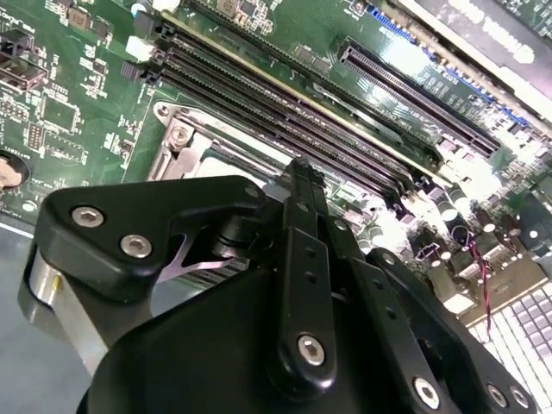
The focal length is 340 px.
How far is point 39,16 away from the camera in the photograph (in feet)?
0.470

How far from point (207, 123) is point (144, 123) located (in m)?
0.033

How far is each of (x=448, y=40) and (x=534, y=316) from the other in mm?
164

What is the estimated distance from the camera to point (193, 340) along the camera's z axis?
0.062 meters

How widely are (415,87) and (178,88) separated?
104 mm

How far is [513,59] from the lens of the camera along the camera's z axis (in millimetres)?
81

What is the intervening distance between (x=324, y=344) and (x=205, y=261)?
51 millimetres

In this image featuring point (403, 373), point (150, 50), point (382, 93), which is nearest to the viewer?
point (403, 373)

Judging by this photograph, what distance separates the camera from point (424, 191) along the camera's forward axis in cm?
16.9

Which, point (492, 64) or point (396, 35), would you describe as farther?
point (396, 35)

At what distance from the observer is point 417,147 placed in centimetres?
16.2

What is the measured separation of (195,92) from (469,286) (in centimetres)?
19.2

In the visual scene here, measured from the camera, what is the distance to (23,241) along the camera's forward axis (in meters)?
0.210

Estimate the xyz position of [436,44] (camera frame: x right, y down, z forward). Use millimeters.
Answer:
(38, -37, 79)

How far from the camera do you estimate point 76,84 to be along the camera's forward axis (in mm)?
160

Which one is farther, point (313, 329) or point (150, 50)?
point (150, 50)

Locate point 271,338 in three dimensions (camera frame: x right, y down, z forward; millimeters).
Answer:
(-1, 26, 66)

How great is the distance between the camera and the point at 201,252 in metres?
0.106

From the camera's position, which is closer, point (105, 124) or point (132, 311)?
point (132, 311)

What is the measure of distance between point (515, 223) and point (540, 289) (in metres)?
0.036

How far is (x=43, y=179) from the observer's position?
19.6 cm

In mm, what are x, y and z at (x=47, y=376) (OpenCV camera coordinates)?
(-114, 86, 170)

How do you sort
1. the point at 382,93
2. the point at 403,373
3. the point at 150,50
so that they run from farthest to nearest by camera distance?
1. the point at 382,93
2. the point at 150,50
3. the point at 403,373
